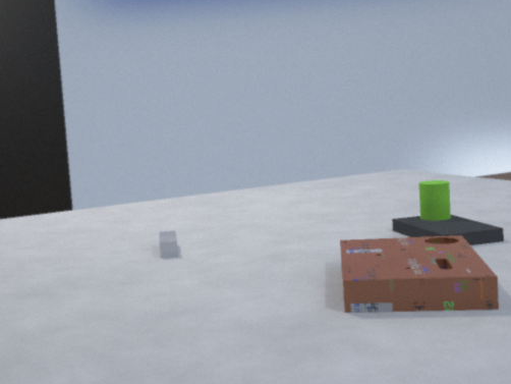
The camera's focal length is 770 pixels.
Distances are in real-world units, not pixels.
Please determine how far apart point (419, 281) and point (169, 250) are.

roughly 31.6 cm

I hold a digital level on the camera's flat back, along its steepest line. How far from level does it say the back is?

roughly 82 degrees

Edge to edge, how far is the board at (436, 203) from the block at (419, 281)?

roughly 5.9 cm

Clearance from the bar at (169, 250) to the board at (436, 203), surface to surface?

roughly 24.6 cm

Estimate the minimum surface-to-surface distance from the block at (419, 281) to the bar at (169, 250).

roughly 18.1 cm

